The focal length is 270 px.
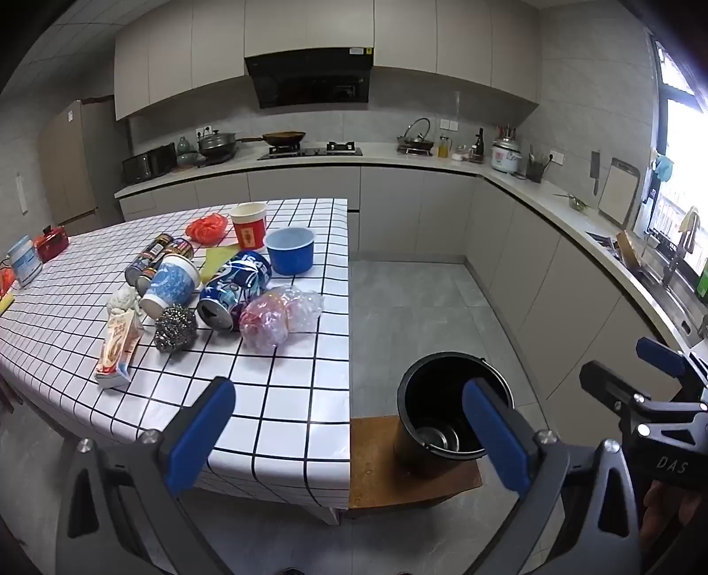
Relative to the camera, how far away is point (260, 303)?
27.9 centimetres

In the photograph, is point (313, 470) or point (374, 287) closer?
point (313, 470)

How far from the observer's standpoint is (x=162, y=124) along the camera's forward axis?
1668mm

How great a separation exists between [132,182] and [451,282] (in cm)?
282.1

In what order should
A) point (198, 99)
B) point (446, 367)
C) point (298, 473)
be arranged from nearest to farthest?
1. point (298, 473)
2. point (446, 367)
3. point (198, 99)

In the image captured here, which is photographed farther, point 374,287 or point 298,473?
point 374,287

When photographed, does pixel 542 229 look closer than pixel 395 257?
Yes

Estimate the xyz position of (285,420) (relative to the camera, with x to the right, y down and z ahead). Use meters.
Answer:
(-0.056, 0.110, 0.231)

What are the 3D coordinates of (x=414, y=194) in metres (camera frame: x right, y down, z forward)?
(0.471, -0.735, 1.711)

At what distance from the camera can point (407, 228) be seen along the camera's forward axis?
6.195ft

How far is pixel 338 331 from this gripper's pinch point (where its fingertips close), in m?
0.197

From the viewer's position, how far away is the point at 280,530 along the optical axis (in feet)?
2.340

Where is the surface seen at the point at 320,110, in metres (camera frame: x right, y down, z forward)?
(-0.202, -1.540, 1.773)

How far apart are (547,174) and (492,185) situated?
0.615 meters

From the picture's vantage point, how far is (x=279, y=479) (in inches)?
7.66

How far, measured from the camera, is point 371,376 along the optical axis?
1.282 meters

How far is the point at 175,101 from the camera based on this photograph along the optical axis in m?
1.547

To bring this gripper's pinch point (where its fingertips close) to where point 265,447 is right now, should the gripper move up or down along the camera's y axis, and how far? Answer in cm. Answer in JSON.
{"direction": "down", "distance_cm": 9.3}

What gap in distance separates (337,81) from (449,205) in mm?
1249

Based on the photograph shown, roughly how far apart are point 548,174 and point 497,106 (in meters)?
0.775

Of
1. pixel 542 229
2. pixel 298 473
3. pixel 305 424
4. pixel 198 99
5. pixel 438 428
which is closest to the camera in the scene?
pixel 298 473

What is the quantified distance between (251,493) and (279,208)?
619 millimetres

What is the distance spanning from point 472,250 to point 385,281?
28.36 inches

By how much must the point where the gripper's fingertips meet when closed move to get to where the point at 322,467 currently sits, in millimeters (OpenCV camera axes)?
(-19, 103, 66)

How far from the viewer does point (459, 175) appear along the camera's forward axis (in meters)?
1.597

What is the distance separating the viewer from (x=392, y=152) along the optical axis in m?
1.780

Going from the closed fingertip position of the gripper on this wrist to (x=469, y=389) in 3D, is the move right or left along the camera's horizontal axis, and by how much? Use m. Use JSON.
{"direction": "right", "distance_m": 0.050}
